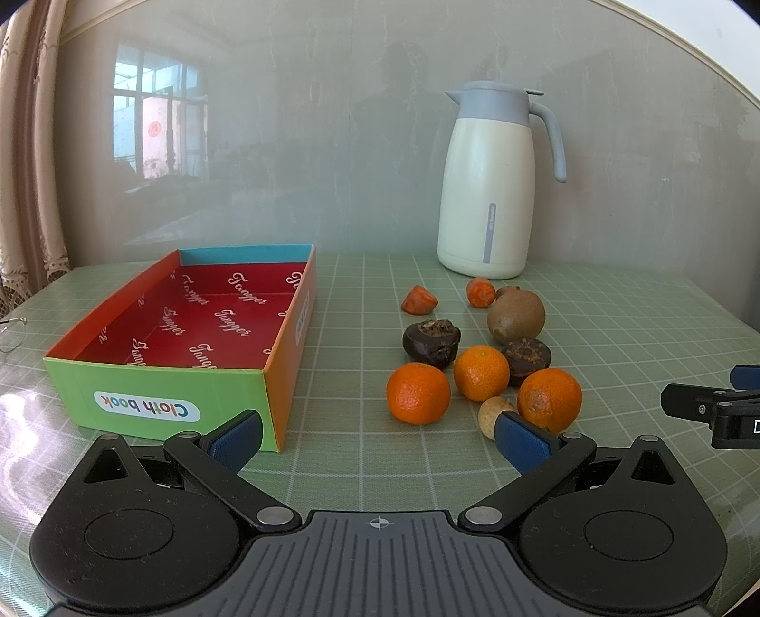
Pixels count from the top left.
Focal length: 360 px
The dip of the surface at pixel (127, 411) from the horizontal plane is 88°.
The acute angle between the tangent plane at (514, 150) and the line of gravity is 8°.
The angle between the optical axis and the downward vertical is 64°.
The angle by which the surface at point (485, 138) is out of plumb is 9°.
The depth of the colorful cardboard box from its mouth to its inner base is 2.2 in.
